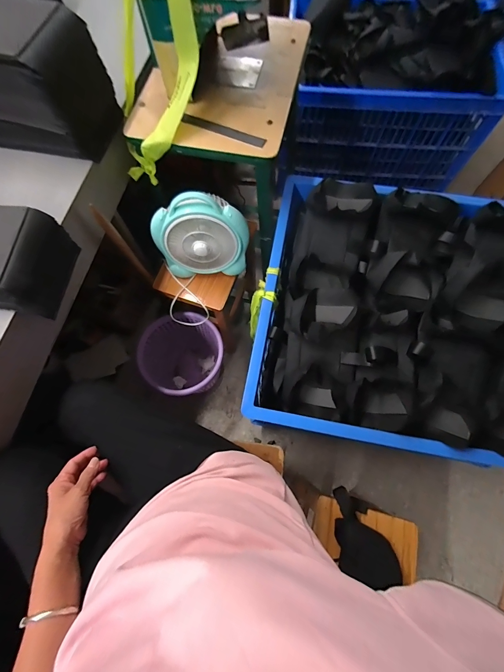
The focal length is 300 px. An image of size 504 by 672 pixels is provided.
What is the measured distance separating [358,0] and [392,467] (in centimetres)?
178.8

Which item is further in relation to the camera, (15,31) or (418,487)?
(418,487)

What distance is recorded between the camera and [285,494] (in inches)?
18.29

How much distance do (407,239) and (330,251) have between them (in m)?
0.166

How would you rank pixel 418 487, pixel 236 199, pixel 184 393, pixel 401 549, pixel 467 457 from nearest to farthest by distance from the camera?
pixel 467 457 → pixel 401 549 → pixel 184 393 → pixel 418 487 → pixel 236 199

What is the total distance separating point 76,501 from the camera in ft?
1.468

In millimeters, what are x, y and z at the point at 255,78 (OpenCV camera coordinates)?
(9, -600, 689)

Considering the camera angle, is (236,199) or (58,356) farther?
(236,199)

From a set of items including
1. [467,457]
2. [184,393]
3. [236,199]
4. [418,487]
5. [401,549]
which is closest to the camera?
[467,457]

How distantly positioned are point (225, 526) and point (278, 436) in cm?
79.8

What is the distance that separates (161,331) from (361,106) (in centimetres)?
108.3

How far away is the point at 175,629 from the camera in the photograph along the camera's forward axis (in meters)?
0.221

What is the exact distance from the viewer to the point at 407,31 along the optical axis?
1059 mm

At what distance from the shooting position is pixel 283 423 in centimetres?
59.5

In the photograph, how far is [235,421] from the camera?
114.6 centimetres

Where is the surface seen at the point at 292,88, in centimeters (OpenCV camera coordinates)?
(9.1, -56.3, 67.1)

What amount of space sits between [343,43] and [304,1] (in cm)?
27.5

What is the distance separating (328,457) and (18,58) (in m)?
1.256

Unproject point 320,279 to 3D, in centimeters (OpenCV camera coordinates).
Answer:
(16.3, -13.3, 70.3)

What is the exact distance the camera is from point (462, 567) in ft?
3.102

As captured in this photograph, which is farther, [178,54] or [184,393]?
[184,393]

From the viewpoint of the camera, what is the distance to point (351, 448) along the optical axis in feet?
3.496

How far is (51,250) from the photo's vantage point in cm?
52.7
